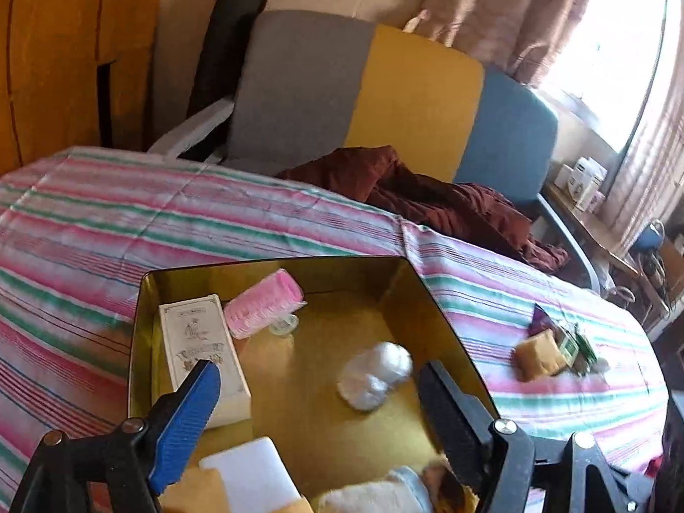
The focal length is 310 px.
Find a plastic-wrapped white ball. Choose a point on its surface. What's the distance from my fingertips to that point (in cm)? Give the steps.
Where the fingertips would meet: pixel (317, 358), depth ~ 13.1 cm
Plastic-wrapped white ball: pixel (374, 376), depth ~ 24.4 cm
Ahead = object depth - fingertip depth = 24.4 - 13.1 = 11.3 cm
Right of the fingertips ~ 4.8 cm
Down from the fingertips ~ 4.6 cm
Distance = sqrt(ahead**2 + right**2 + down**2) = sqrt(11.3**2 + 4.8**2 + 4.6**2) = 13.1 cm
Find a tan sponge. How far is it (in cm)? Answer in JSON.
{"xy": [536, 354], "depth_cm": 30.9}
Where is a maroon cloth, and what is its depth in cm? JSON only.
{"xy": [424, 194], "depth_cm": 59.5}
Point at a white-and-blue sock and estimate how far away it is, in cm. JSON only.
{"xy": [374, 508], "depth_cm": 15.1}
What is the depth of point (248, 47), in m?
0.75
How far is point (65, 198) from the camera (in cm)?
36.8
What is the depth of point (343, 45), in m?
0.73
